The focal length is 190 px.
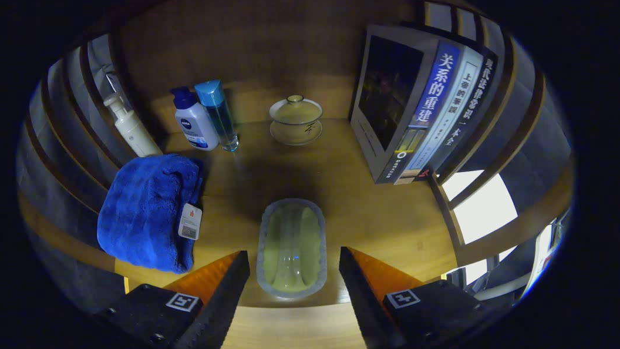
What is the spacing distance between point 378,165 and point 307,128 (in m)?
0.129

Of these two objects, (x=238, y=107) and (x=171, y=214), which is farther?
(x=238, y=107)

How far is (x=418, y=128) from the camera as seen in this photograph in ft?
0.625

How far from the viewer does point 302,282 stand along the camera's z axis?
164mm

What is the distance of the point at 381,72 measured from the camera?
0.713ft

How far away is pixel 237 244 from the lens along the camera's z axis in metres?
0.217

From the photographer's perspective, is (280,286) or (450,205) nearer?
(280,286)

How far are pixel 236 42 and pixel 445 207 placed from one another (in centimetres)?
45.0

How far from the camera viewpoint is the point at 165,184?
182mm

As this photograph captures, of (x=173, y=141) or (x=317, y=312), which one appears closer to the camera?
(x=317, y=312)

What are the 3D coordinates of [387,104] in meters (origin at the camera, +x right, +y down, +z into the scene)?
(0.104, -0.106, 0.227)

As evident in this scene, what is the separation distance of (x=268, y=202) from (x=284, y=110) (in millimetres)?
170

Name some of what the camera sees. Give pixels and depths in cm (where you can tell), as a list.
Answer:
- clear oval dish (292, 247)
- cream pump bottle (132, 127)
- wooden desk (383, 218): 25.2 cm
- saucer (295, 120): 28.3 cm
- small white tag (189, 221): 20.9 cm
- dark blue cap (184, 99): 22.4 cm

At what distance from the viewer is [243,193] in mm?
269

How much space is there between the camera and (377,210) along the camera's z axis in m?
0.259

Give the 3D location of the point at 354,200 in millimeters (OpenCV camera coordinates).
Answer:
(64, 42, 270)

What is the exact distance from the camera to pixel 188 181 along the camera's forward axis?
21.8cm

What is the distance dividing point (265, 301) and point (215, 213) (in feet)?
0.502
